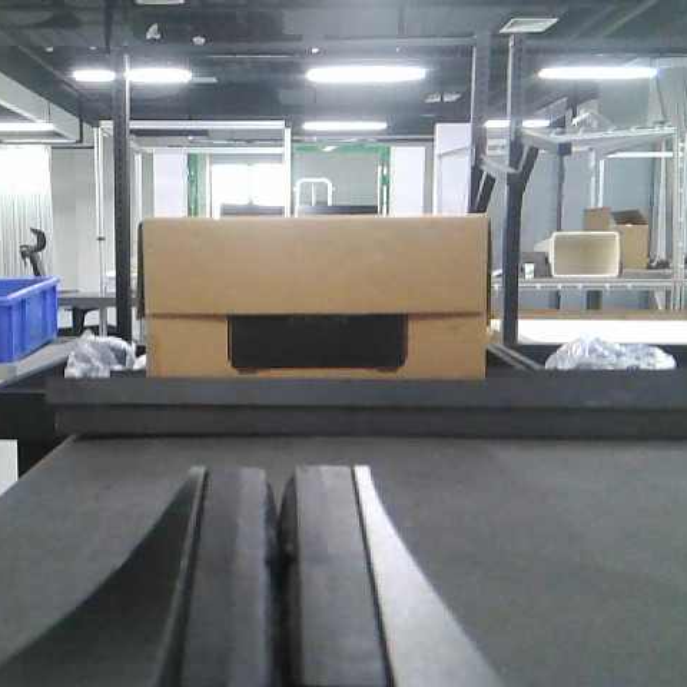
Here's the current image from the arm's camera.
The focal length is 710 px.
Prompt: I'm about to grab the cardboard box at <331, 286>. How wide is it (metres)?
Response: 0.21

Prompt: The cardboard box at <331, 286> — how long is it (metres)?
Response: 0.46

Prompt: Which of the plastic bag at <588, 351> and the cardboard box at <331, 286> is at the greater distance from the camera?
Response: plastic bag

